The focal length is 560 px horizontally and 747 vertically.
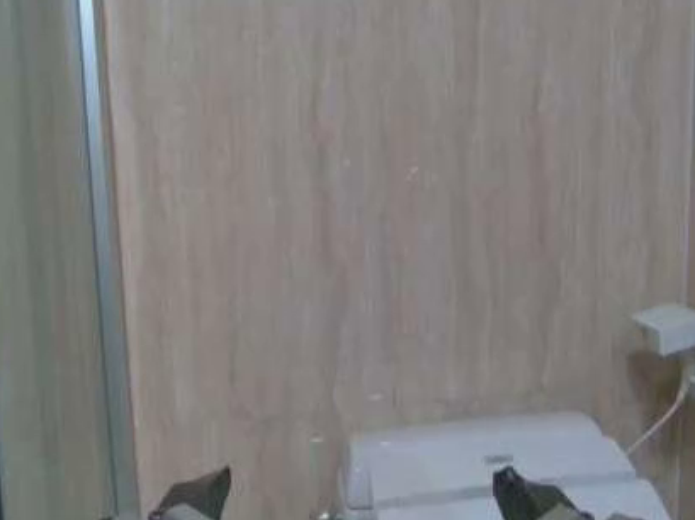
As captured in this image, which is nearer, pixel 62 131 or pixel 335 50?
pixel 62 131

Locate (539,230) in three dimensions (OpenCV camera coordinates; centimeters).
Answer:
(36.0, -4.0, 105.4)

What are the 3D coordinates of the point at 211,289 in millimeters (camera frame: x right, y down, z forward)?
(-248, 41, 986)

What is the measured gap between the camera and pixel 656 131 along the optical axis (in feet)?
3.511

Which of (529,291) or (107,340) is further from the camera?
(529,291)

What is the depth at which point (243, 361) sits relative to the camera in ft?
3.257

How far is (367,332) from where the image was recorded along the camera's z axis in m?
1.018

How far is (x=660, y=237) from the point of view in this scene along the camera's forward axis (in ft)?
3.552

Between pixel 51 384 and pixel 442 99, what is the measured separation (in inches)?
28.83

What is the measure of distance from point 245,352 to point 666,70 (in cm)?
88.3

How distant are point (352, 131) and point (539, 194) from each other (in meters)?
0.365

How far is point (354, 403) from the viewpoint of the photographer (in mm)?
1017

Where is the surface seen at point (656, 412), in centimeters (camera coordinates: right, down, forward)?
(61.2, 22.8, 108.6)

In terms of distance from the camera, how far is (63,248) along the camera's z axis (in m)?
0.854

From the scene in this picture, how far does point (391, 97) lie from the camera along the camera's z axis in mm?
1006

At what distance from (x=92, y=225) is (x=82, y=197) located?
0.121 ft

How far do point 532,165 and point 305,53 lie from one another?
447mm

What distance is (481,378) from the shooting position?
104.8 centimetres

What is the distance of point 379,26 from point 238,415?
1.902ft

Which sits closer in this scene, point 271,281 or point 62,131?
point 62,131

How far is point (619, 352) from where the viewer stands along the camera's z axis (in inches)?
42.59
